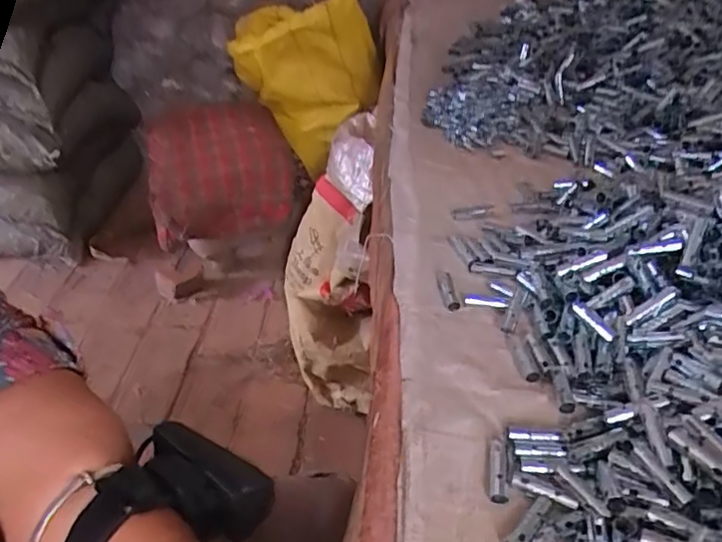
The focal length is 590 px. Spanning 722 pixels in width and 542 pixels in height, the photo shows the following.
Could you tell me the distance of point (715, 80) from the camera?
0.675 m

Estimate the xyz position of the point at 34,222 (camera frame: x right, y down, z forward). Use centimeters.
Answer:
(-62.4, -9.2, 112.5)

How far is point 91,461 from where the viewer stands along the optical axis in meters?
0.279

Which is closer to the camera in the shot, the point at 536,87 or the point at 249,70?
the point at 536,87

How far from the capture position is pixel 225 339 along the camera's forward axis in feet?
3.538

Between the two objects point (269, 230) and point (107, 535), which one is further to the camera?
point (269, 230)

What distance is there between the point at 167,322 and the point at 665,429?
91.3 cm

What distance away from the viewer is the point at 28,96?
3.233ft

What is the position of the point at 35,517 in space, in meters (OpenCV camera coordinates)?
(-0.148, 0.112, 0.267)

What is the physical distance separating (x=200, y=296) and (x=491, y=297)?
77.3 centimetres

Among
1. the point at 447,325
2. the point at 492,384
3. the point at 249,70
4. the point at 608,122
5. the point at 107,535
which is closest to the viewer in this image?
the point at 107,535

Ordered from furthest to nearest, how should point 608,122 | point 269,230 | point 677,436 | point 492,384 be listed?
point 269,230
point 608,122
point 492,384
point 677,436

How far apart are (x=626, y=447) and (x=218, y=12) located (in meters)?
1.040

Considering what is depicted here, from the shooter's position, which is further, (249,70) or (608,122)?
(249,70)

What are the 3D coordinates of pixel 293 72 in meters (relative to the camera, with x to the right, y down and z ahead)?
(-0.114, -0.334, 0.990)

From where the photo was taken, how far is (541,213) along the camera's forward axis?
56.4 centimetres

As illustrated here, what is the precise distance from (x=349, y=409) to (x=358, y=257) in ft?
1.054

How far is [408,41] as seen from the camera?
0.739m

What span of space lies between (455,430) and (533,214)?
0.261 meters

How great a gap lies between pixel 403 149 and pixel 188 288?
0.633m

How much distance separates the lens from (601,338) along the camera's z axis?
1.407 ft

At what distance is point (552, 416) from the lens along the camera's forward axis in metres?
0.391

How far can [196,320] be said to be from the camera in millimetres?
1103
